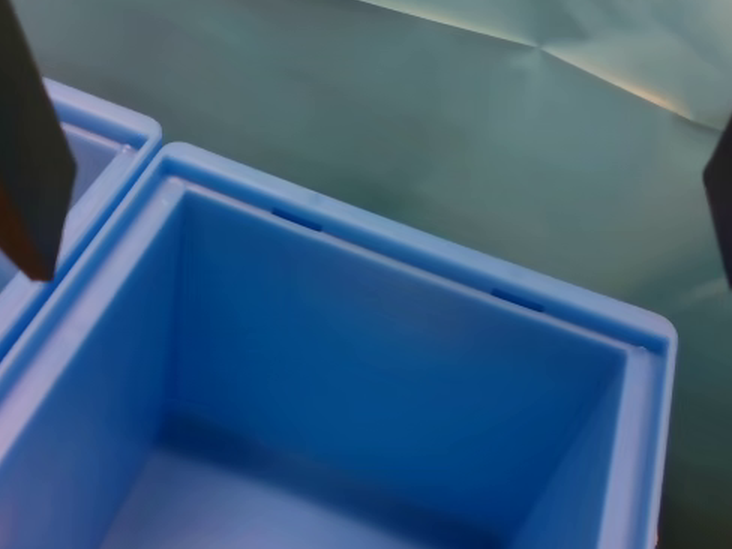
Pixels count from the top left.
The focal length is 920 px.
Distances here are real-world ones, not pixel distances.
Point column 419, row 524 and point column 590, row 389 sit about 4 in from each other.
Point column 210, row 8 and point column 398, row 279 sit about 8 in from each other.
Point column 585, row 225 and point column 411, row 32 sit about 5 in from each other.
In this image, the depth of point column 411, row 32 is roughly 16 in.
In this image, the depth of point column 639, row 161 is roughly 16 in.
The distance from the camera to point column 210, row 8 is 16 in.
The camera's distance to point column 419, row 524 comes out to 13 in.
